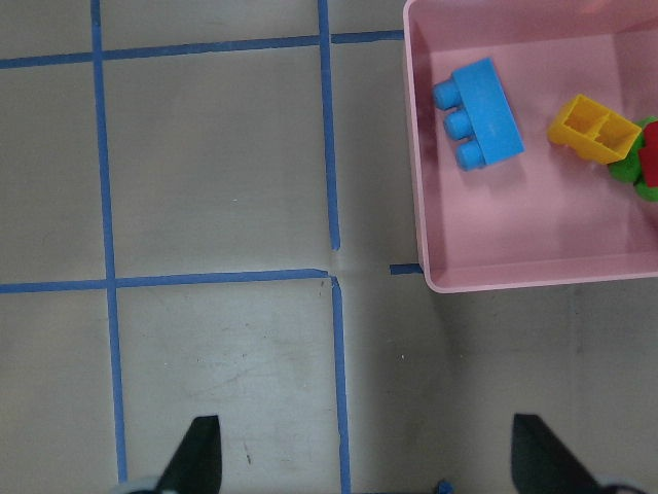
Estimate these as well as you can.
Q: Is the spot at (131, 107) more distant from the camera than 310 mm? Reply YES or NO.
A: YES
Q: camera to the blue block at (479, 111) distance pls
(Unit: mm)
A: 449 mm
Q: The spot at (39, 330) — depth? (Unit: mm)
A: 514 mm
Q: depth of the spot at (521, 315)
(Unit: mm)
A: 489 mm
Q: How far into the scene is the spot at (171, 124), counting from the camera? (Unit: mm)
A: 501 mm
